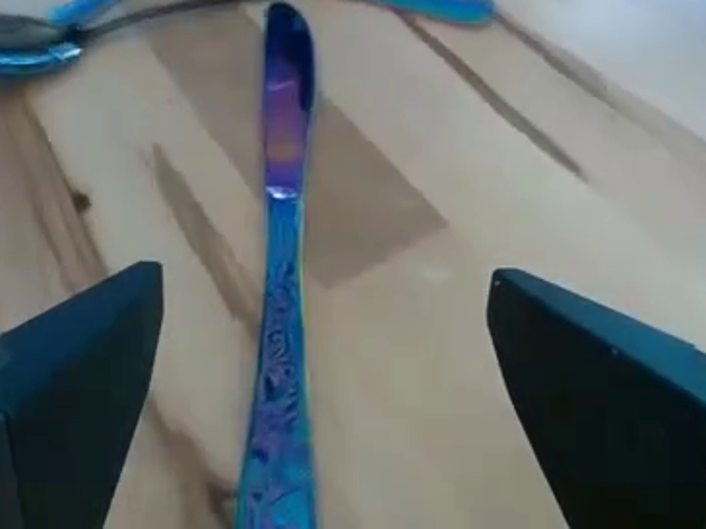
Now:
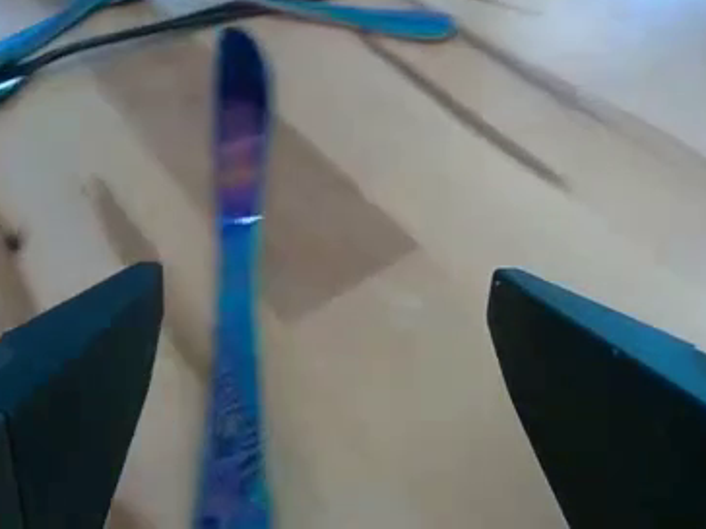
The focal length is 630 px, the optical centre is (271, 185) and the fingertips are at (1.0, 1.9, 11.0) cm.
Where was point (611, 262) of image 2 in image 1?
[622, 251]
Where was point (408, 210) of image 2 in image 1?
[439, 190]
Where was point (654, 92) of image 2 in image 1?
[679, 86]
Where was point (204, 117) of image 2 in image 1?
[252, 91]
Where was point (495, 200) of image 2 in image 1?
[520, 185]
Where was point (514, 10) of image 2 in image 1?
out of view
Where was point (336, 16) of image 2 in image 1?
out of view
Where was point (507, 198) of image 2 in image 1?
[530, 184]
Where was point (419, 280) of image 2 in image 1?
[448, 255]
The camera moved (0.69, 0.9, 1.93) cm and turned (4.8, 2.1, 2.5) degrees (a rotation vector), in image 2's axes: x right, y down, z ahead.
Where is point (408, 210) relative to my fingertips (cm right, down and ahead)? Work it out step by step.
Match in image 1: (439, 190)
Lens distortion: small
Corrected for the turn = (439, 190) rotated by (-4.8, -2.1, -2.5) degrees = (416, 236)
Shift in y = 236 − 210 = 26 px
Pixels from centre = 236 − 185 = 51 px
Depth = (focal length × move down − pixels from centre × move ahead) ÷ shift = (630 × 0.9 − 51 × 1.93) ÷ 26 = (567 − 98.43) ÷ 26 = 468.57 ÷ 26 = 18.0 cm
Right of the camera = (x − centre x) × depth ÷ focal length = (408 − 271) × 18.0 ÷ 630 = 3.9 cm
Down from the camera = (y − centre y) × depth ÷ focal length = (210 − 185) × 18.0 ÷ 630 = 0.7 cm
Offset = (right, down, depth) − fingertips = (3.9, 0.7, 18.0) − (1.0, 1.9, 11.0) = (2.9, -1.2, 7.0) cm
Between the fingers? no
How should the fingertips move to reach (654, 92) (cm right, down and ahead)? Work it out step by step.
Match in image 1: (679, 86)
Lens distortion: small
Corrected for the turn = (679, 86) rotated by (-4.8, -2.1, -2.5) degrees = (640, 125)
Shift in y = 125 − 92 = 33 px
Pixels from centre = 125 − 185 = -60 px
Depth = (focal length × move down − pixels from centre × move ahead) ÷ shift = (630 × 0.9 − (-60) × 1.93) ÷ 33 = (567 − (-115.8)) ÷ 33 = 682.8 ÷ 33 = 20.7 cm
Right of the camera = (x − centre x) × depth ÷ focal length = (654 − 271) × 20.7 ÷ 630 = 12.6 cm
Down from the camera = (y − centre y) × depth ÷ focal length = (92 − 185) × 20.7 ÷ 630 = -3.1 cm
Offset = (right, down, depth) − fingertips = (12.6, -3.1, 20.7) − (1.0, 1.9, 11.0) = (11.6, -5.0, 9.7) cm
Between the fingers? no
